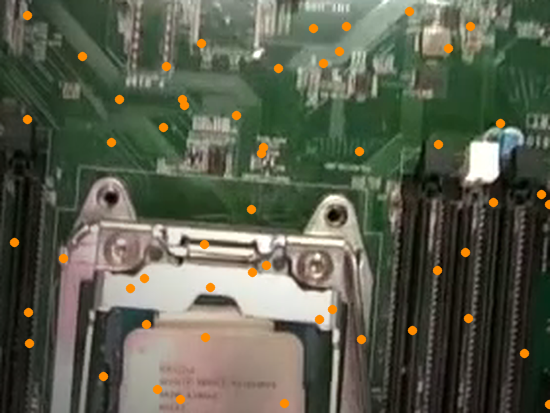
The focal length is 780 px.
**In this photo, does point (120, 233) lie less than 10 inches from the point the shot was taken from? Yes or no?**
Yes.

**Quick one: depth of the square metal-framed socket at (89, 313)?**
7.2 inches.

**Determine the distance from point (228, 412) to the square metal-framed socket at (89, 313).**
1.6 inches.

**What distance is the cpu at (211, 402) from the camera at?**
7.2 inches.

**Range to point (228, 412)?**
7.2 inches.

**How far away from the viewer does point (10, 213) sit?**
7.3 inches.

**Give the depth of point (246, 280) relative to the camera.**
7.3 inches.

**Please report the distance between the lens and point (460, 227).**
7.6 inches.

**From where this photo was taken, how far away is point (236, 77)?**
7.6 inches.

